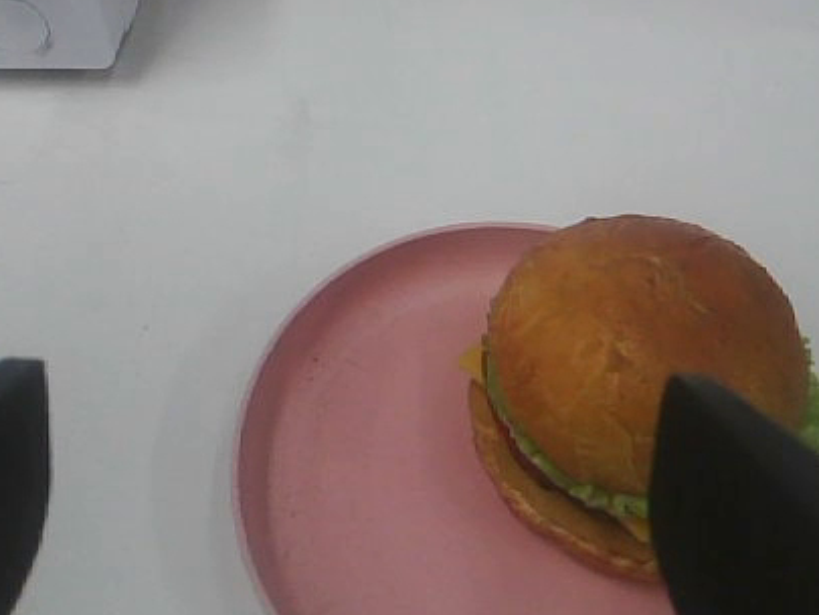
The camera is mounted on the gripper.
**I'm aiming for the burger at (635,355): left or right from here?**
right

**how far to the round pink plate at (362,476) from the fingertips
No need to be exact. Write numbers in words.**
two hundred sixty-five millimetres

**How far does the arm still need to advance before the fingertips are even with the burger at (635,355)? No need to be exact. Write numbers in words.**
one hundred fifty-seven millimetres

